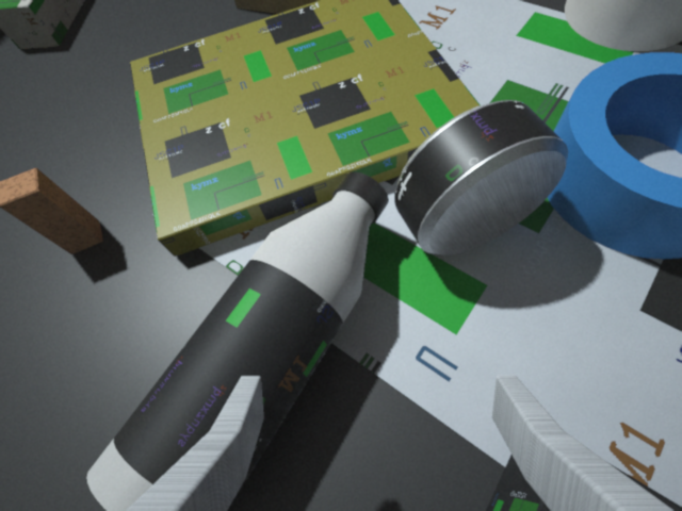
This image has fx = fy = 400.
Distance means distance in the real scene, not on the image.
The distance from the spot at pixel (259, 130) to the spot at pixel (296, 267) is 5 inches.
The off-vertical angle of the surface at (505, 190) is 0°.
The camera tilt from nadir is 28°.
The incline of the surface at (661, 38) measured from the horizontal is 88°.
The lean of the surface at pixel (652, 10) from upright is 1°.
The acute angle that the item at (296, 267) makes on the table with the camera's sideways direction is 58°.
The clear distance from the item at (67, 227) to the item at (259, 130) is 2 inches.
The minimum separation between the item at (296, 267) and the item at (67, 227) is 5 inches.
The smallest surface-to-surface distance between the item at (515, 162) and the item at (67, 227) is 8 inches.
